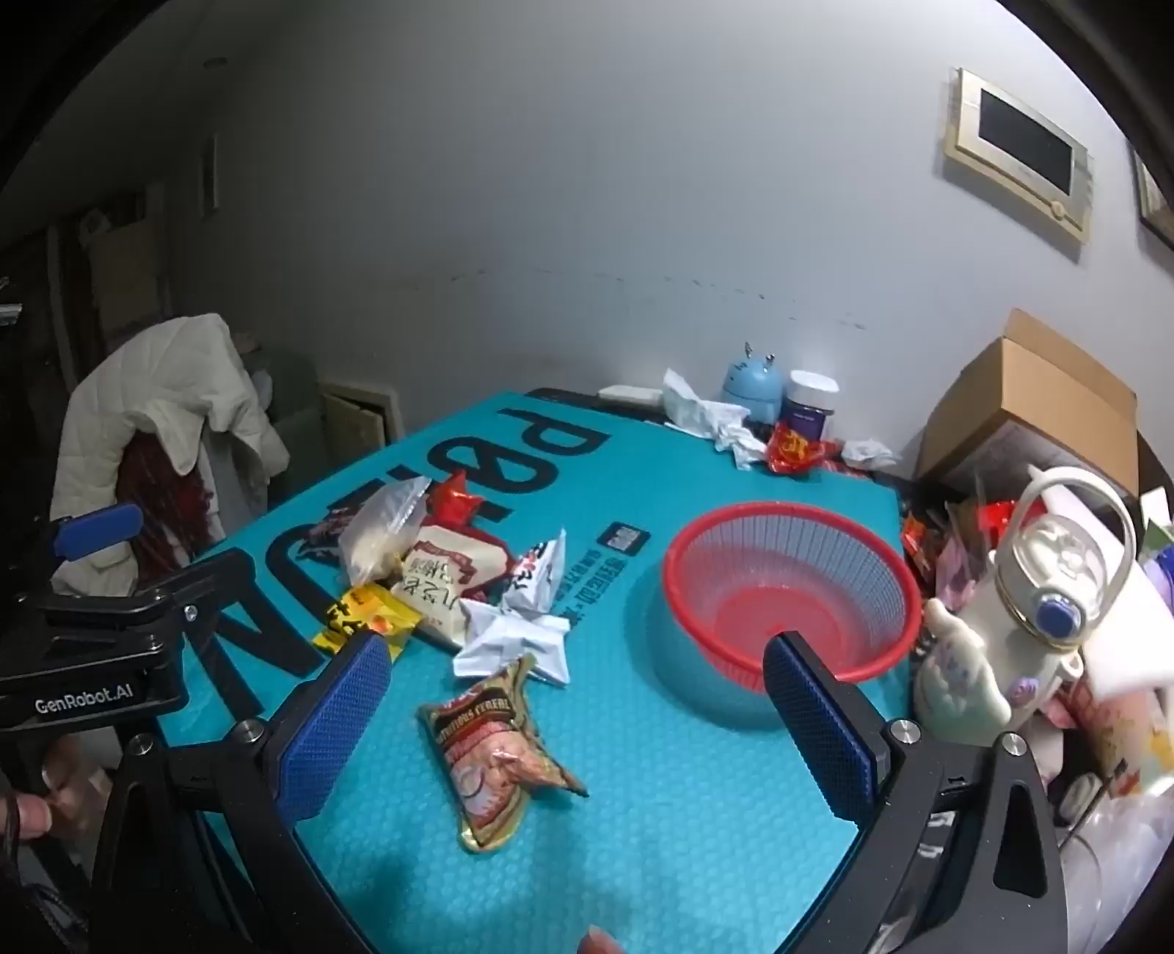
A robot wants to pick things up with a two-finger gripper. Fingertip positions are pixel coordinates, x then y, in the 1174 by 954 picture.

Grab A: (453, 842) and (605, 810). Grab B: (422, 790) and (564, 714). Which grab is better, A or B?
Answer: B

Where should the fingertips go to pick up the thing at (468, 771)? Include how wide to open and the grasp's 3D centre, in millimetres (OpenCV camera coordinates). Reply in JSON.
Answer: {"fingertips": [[428, 772], [561, 736]], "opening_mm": 74, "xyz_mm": [-43, 133, 207]}

